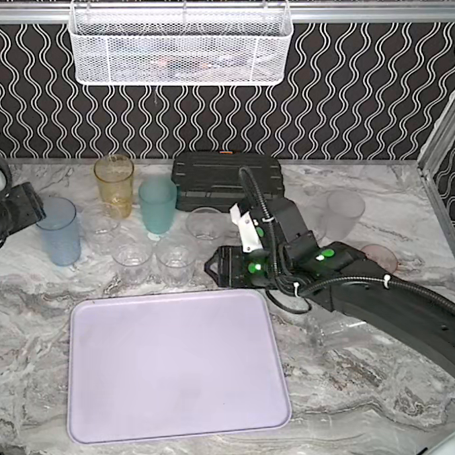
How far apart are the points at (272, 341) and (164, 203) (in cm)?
35.6
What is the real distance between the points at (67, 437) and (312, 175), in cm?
78.7
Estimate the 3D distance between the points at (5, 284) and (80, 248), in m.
0.167
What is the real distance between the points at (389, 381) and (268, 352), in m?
0.217
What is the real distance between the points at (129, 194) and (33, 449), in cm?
51.2
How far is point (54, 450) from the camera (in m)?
0.821
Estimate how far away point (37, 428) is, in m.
0.842
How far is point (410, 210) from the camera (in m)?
1.145
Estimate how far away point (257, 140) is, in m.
1.224
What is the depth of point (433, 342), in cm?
50.5
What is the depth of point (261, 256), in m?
0.749
